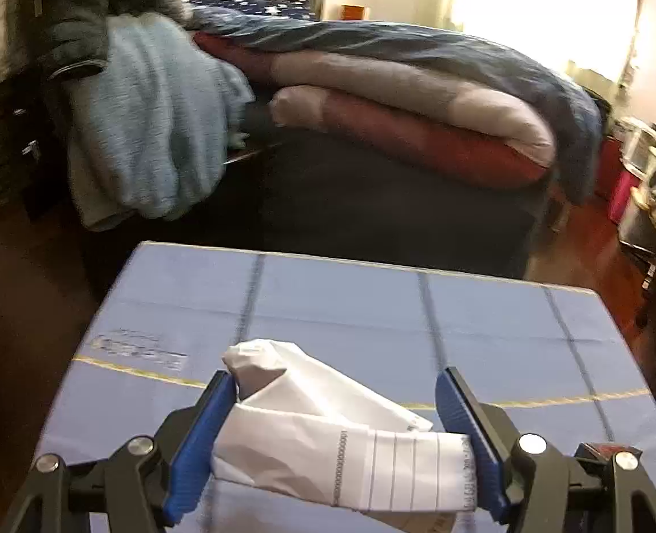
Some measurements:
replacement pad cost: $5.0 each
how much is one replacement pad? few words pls $5.0 each
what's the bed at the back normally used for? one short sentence It's used for sleeping or resting on.
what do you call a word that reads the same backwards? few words A palindrome
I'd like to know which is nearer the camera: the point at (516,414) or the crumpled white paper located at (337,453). crumpled white paper located at (337,453)
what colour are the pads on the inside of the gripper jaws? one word Blue
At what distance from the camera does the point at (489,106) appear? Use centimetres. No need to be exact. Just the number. 46
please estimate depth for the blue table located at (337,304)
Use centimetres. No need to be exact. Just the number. 31
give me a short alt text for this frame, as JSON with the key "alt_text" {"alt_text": "A two-jaw gripper around a folded white item over a pale blue surface, with a bed behind"}
